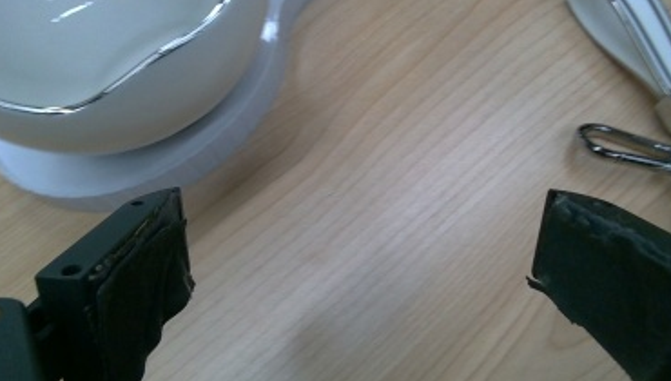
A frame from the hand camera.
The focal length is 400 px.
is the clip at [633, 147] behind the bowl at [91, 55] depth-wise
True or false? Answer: False
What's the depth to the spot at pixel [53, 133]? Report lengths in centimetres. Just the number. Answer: 12.6
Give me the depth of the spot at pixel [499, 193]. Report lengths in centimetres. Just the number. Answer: 15.6
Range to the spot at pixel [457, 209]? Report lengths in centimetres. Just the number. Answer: 15.6
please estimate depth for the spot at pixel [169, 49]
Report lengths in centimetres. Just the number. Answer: 11.9
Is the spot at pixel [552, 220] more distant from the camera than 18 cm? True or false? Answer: False
